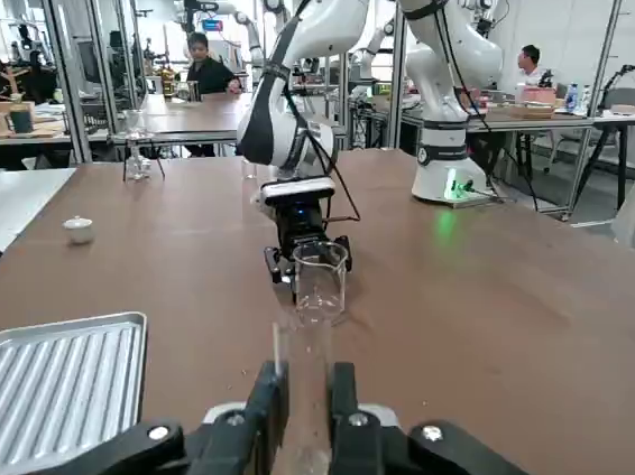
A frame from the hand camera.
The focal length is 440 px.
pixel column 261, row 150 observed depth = 0.75 m
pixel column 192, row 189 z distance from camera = 1.24 m
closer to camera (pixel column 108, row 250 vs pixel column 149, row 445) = pixel column 149, row 445
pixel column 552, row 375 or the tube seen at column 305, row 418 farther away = pixel column 552, row 375
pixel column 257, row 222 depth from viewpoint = 1.00 m
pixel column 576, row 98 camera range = 3.25 m
